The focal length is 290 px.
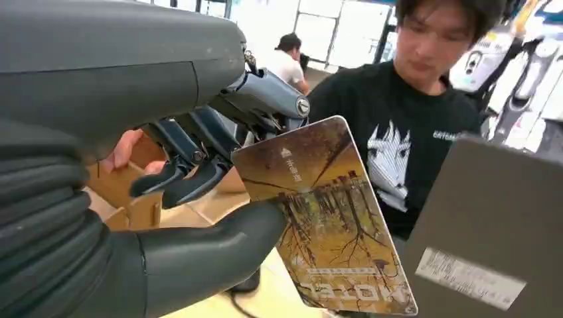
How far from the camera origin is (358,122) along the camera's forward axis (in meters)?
0.66

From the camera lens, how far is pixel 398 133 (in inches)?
25.21

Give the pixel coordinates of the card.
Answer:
(325, 218)

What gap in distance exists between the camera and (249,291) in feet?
1.08

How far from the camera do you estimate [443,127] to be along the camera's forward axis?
63.2 centimetres

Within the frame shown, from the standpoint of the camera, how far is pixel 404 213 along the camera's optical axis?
669 mm

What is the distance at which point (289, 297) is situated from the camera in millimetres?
345

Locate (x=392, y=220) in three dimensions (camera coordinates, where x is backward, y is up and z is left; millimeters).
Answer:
(-688, -147, -258)

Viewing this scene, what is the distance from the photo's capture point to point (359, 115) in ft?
2.15

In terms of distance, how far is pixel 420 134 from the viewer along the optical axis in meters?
0.64
